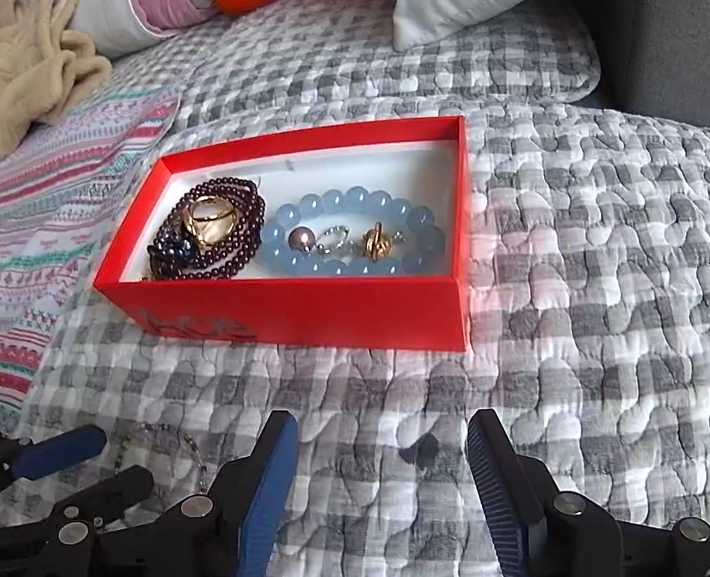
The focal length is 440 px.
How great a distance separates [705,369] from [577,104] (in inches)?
9.56

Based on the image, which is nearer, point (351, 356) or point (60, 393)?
point (351, 356)

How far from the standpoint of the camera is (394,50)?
0.385 metres

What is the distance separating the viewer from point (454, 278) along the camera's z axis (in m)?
0.141

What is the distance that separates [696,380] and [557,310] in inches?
2.94

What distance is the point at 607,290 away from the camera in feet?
0.597

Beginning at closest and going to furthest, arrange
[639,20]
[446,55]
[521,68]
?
1. [639,20]
2. [521,68]
3. [446,55]

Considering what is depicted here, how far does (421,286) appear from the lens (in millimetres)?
147

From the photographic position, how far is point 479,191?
23.5 cm

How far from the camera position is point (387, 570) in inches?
5.57

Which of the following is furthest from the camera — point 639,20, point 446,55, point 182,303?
point 446,55

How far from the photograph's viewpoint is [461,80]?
1.096 ft

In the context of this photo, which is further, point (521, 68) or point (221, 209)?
point (521, 68)

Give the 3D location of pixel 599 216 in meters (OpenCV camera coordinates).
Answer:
(0.130, -0.040, 0.206)

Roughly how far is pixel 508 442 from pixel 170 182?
236 mm

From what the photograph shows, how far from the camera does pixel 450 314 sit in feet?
0.526

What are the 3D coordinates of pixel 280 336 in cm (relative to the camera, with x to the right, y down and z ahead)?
(-3.5, 2.3, 20.5)

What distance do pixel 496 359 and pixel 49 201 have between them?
0.614 meters

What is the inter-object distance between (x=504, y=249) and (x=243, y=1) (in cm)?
64.9

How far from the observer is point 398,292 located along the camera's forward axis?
0.153 metres

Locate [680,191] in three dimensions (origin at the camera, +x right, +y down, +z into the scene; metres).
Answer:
(0.187, -0.059, 0.198)

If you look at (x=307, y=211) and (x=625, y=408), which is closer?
(x=625, y=408)

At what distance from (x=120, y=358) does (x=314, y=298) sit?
152 millimetres
